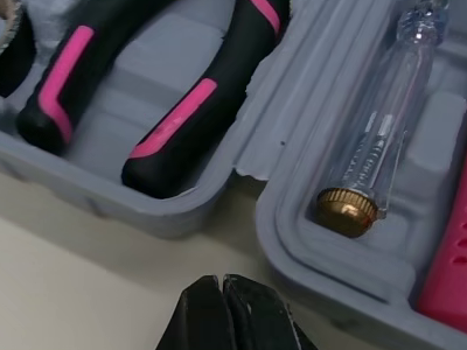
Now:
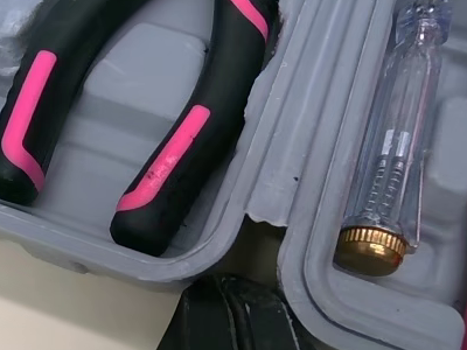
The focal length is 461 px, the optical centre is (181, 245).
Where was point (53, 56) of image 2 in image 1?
[90, 30]
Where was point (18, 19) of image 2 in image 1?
[66, 0]
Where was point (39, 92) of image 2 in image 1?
[75, 59]
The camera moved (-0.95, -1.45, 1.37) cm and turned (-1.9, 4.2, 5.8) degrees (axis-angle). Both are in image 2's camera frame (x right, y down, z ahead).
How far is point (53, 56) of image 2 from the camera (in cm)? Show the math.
Match in image 1: (90, 30)
Lens distortion: small
With the camera's turn undone = (90, 30) rotated by (1.9, -4.2, -5.8) degrees = (30, 19)
Parallax in y = 19 - 56 = -37 px
Pixels from centre = 19 - 245 = -226 px
Depth = (focal length · move down - pixels from centre · move ahead) / parallax = (461 · (-1.45) - (-226) · 1.37) / (-37) = (-668.45 - (-309.62)) / (-37) = -358.83 / (-37) = 9.7 cm
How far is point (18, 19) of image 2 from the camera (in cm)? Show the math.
Match in image 1: (66, 0)
Lens distortion: small
With the camera's turn undone = (66, 0) rotated by (1.9, -4.2, -5.8) degrees = (1, -11)
Parallax in y = -11 - 19 = -30 px
Pixels from centre = -11 - 245 = -256 px
Depth = (focal length · move down - pixels from centre · move ahead) / parallax = (461 · (-1.45) - (-256) · 1.37) / (-30) = (-668.45 - (-350.72)) / (-30) = -317.73 / (-30) = 10.6 cm
